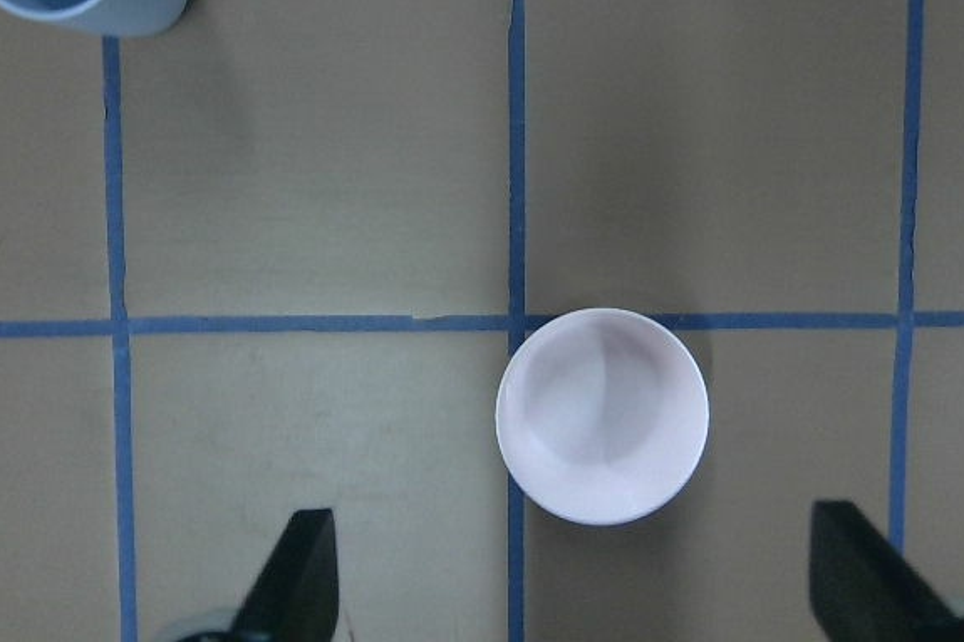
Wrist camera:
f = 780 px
The gap from the gripper tips to the cup near [601, 406] is around 318mm.
